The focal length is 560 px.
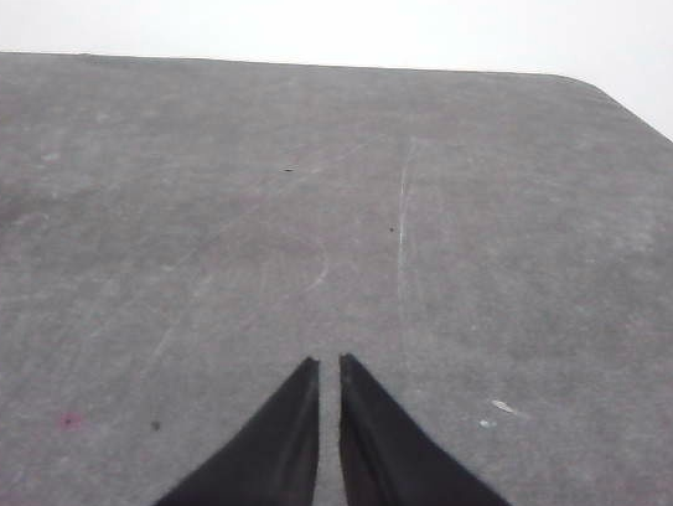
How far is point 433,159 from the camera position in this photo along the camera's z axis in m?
0.482

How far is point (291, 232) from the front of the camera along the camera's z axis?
374 mm

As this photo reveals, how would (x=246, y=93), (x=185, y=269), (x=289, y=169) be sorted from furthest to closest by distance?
(x=246, y=93)
(x=289, y=169)
(x=185, y=269)

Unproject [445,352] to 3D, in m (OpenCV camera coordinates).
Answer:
(0.056, 0.051, 0.291)

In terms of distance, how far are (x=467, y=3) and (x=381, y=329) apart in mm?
503

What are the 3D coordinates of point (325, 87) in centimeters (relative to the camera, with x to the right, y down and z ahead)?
(-1.2, -18.5, 62.2)

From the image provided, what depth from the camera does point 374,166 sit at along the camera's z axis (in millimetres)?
463

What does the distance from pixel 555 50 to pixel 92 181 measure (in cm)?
56.4

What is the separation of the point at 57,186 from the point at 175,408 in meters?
0.230

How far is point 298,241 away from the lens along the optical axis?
366mm

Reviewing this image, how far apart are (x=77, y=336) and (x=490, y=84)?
0.551 metres

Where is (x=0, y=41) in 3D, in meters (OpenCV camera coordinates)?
(-0.393, -0.247, 0.649)

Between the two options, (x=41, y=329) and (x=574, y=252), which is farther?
(x=574, y=252)

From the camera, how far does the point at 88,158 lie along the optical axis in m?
0.442

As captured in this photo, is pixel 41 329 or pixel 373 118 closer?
pixel 41 329

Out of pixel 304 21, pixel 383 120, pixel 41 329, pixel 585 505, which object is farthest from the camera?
pixel 304 21

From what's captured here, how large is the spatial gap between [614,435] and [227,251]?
230 millimetres

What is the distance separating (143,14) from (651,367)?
0.618m

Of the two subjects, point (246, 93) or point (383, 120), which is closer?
point (383, 120)

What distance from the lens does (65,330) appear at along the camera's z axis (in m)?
0.283

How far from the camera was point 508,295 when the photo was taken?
0.333 metres

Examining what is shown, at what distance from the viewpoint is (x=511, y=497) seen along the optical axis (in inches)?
8.91

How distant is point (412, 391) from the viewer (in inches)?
10.53
